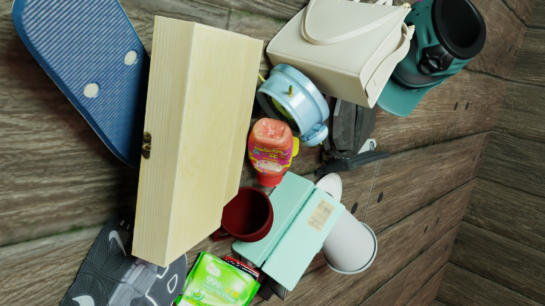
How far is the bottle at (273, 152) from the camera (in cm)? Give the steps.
Edges: (273, 118), (273, 187)
Actual span: about 11.3 cm
Span in pixels = 187 - 118 = 69 px
Focal length: about 390 px
Distance = focal length * actual span / span in pixels = 390 * 11.3 / 69 = 63.9 cm
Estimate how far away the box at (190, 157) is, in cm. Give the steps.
Edges: (199, 23), (164, 267)
Actual span: about 31.0 cm
Span in pixels = sqrt((199 - 164)^2 + (267 - 23)^2) = 246 px
Distance = focal length * actual span / span in pixels = 390 * 31.0 / 246 = 49.1 cm
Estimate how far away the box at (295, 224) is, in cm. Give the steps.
Edges: (322, 189), (262, 271)
Actual span: about 18.5 cm
Span in pixels = sqrt((322 - 262)^2 + (271 - 189)^2) = 102 px
Distance = focal length * actual span / span in pixels = 390 * 18.5 / 102 = 70.7 cm
